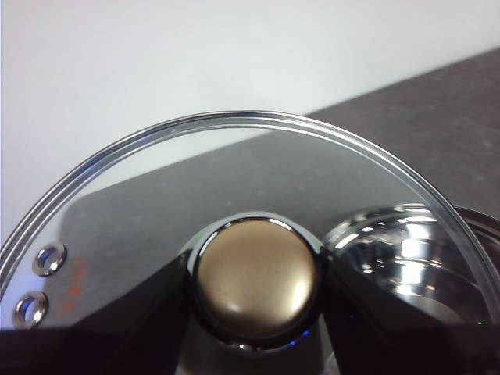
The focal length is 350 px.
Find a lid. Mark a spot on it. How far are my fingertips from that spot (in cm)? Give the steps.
Where the fingertips would meet: at (255, 259), depth ≈ 13.3 cm
Lid: at (176, 242), depth ≈ 64.3 cm
Forward = object depth - fingertip depth = 64.3 - 13.3 = 51.0 cm
Right of the fingertips ≈ -14.4 cm
Down from the fingertips ≈ 7.2 cm
Straight-line distance = √(forward² + right² + down²) = √(51.0² + (-14.4)² + 7.2²) = 53.5 cm
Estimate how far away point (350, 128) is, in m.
0.785
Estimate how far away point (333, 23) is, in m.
0.732
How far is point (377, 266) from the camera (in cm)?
40.8
